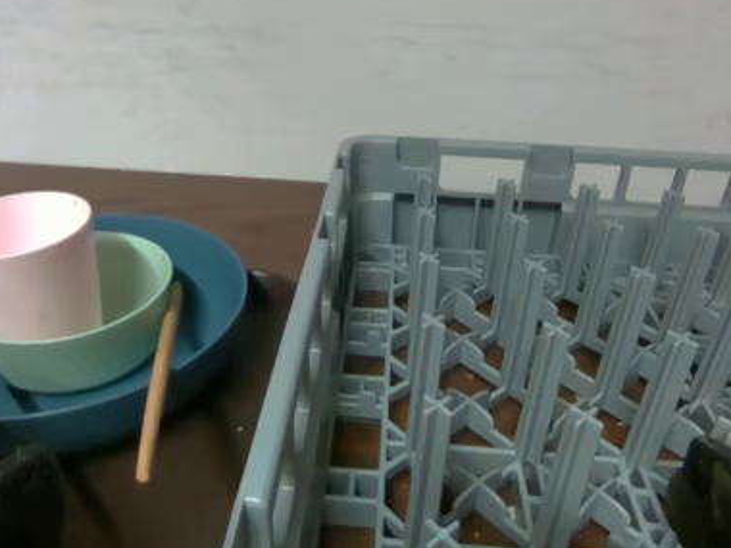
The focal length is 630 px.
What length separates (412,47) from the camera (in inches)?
21.92

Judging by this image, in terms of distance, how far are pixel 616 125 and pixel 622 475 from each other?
391mm

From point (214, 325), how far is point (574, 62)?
1.318 ft

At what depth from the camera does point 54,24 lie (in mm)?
561

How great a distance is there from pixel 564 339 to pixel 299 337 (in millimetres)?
112

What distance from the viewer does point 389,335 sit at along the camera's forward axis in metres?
0.39

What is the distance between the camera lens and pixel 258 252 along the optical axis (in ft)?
1.62

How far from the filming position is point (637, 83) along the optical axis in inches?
22.27

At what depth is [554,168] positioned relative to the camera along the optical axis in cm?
44.4

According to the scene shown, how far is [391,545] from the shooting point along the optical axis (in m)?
0.26

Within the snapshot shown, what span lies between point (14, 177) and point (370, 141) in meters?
0.38

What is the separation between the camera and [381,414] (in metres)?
0.34

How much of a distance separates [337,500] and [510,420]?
0.11 m

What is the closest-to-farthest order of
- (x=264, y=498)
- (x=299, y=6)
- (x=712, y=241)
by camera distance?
1. (x=264, y=498)
2. (x=712, y=241)
3. (x=299, y=6)

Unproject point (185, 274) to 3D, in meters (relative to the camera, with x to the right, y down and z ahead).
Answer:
(-0.115, 0.000, 0.399)

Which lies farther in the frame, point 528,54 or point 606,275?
point 528,54

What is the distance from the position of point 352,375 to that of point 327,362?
6.9 cm

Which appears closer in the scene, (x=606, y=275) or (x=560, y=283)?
(x=606, y=275)

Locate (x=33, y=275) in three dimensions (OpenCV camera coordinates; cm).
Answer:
(-16.3, 0.1, 30.4)

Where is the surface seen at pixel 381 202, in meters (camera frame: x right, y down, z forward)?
(0.012, -0.053, 0.464)

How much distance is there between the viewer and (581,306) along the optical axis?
40.4cm

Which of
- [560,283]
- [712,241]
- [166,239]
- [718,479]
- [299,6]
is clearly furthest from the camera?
[299,6]
